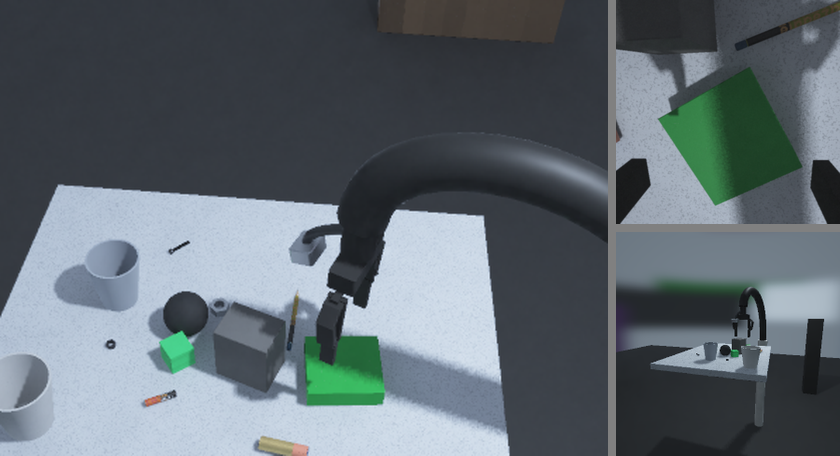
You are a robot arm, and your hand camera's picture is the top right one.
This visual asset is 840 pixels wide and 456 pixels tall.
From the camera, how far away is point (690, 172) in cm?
22.7

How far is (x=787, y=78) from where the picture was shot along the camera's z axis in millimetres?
186

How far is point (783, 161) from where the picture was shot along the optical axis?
174 millimetres

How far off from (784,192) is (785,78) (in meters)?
0.132

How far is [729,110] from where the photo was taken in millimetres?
170

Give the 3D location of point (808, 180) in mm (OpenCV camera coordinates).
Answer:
(92, 78, 209)

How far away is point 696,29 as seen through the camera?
12.2 cm

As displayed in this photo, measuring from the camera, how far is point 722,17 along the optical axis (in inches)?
7.15

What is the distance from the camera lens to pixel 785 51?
0.592 ft

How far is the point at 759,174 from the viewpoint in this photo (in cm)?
18.1

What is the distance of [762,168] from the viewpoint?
179mm

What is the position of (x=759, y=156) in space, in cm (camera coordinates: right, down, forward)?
(3.0, 4.2, 17.6)

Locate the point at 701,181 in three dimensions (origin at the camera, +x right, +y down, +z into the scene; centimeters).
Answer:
(-2.6, 7.0, 19.1)
